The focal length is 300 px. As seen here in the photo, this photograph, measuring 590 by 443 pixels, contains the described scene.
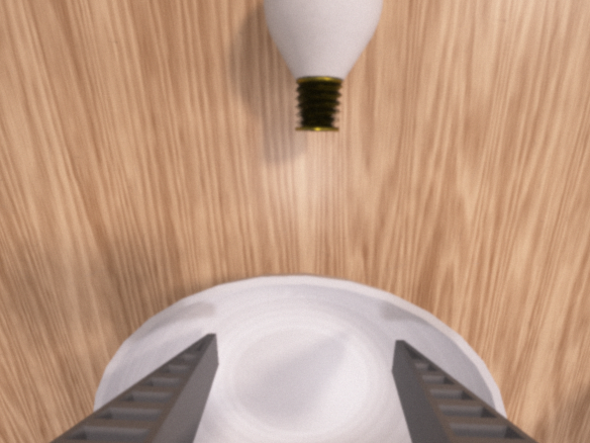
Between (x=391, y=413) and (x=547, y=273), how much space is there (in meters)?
0.106

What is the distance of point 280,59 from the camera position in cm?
12.2

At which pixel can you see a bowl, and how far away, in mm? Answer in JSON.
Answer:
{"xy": [299, 372], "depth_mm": 160}

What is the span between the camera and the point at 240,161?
0.438ft

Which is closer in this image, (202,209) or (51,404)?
(202,209)

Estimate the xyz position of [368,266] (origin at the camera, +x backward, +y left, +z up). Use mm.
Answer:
(-146, -36, -22)

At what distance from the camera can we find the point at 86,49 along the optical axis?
12.3 cm

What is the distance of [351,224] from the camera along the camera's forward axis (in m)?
0.140

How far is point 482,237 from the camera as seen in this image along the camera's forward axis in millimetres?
140

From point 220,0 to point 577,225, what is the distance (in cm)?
18.0

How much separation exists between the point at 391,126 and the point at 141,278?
0.139 meters

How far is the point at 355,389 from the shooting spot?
162 millimetres

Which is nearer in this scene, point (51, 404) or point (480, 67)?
point (480, 67)

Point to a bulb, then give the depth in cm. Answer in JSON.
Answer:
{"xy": [321, 41], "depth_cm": 9.0}

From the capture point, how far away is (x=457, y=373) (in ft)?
0.414

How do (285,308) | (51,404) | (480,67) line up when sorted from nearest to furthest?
1. (480,67)
2. (285,308)
3. (51,404)

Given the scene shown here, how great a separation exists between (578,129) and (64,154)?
8.73 inches

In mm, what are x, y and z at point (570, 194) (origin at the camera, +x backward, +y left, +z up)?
(-133, -122, 12)

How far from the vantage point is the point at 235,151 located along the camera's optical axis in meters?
0.132
